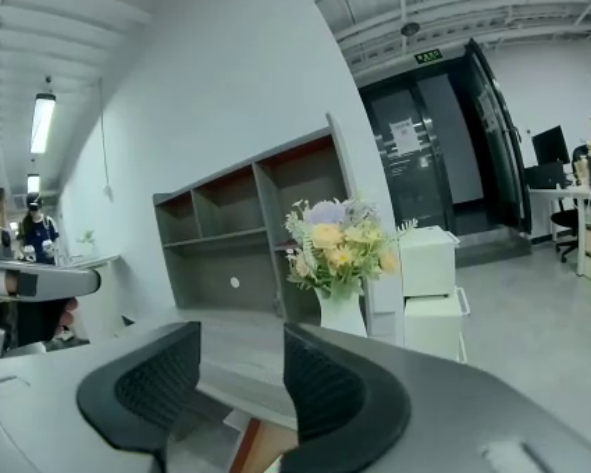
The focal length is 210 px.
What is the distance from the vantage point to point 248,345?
0.594 m

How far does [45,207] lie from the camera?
2539 mm

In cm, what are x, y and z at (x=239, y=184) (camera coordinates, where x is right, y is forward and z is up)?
(-21.3, 78.5, 20.6)

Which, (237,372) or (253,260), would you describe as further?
(253,260)

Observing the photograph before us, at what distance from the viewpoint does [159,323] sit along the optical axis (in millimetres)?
767

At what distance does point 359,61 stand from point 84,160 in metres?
3.772

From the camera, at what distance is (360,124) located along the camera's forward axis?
0.597m

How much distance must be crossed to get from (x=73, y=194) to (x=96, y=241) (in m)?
1.293

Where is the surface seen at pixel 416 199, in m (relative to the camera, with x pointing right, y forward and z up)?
(1.761, 2.958, 0.500)

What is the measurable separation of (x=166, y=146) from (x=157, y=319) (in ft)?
2.960

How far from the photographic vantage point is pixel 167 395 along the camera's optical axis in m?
0.065

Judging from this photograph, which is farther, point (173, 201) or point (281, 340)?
point (173, 201)

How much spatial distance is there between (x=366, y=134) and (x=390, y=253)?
0.425 meters

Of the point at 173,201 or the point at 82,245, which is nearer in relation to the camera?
the point at 173,201

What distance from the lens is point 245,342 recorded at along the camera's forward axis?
0.611 meters

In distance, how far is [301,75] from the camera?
0.620m

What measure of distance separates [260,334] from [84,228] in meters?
2.746

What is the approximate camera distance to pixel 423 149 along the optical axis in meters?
2.782

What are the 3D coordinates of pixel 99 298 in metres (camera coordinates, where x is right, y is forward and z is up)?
(-1.520, 1.181, -0.541)

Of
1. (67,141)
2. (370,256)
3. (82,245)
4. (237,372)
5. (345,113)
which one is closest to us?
(370,256)

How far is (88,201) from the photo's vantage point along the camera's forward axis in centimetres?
158.1

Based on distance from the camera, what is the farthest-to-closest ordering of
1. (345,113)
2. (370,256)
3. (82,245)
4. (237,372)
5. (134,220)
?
(82,245), (134,220), (345,113), (237,372), (370,256)

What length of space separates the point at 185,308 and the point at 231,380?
632mm
